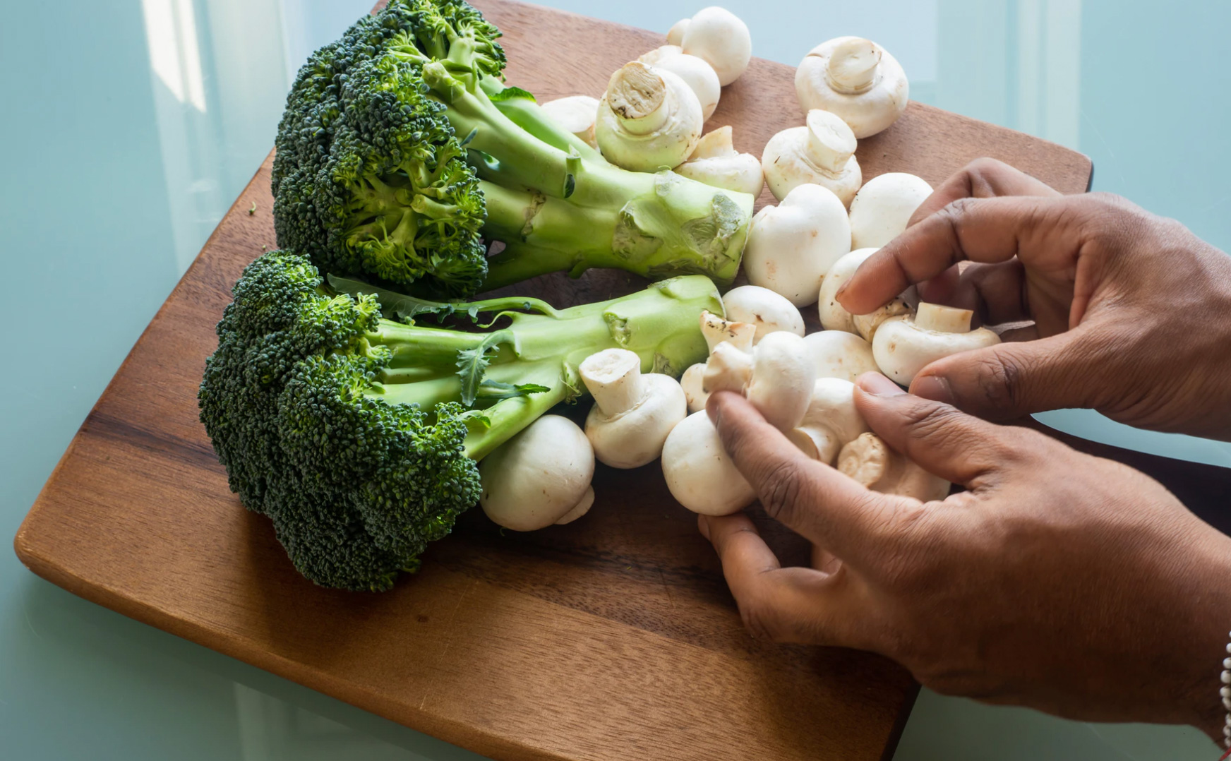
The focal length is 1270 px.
Q1. what depth is the green broccoli floret at column 398, row 403 at
I need it in inches.
A1. I'd estimate 15.8 inches.

Q2. Checking: how far is the trimmed mushroom at column 926, row 340 from my camera right now? I need it in inches.
A2. Around 16.6 inches.

Q3. what's the real distance point column 527, row 231 to the green broccoli floret at column 398, row 403
I need it in inches.
A3. Around 3.5 inches.

Q4. Camera distance of the white mushroom at column 797, row 243? I need it in inches.
A4. The depth is 18.1 inches.

Q5. camera to point column 675, row 342 distance pls
I need it in inches.
A5. Roughly 17.9 inches.

Q6. Calculate the distance from the trimmed mushroom at column 926, row 340 to the white mushroom at column 797, row 243. I need it in inches.
A6. Roughly 2.5 inches.

